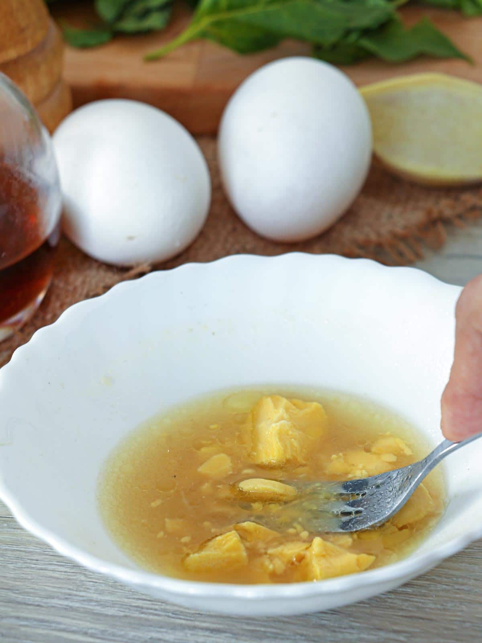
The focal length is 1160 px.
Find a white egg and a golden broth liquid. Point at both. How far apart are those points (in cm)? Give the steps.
White egg: at (294, 148), depth ~ 34.6 cm
Golden broth liquid: at (209, 508), depth ~ 26.3 cm
Difference in the image plane ~ 9.6 cm
Depth difference = 34.6 - 26.3 = 8.3 cm
Distance = sqrt(difference in the image plane**2 + depth difference**2) = sqrt(9.6**2 + 8.3**2) = 12.7 cm
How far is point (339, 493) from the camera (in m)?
0.26
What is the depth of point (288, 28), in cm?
39.4
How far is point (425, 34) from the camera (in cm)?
41.9
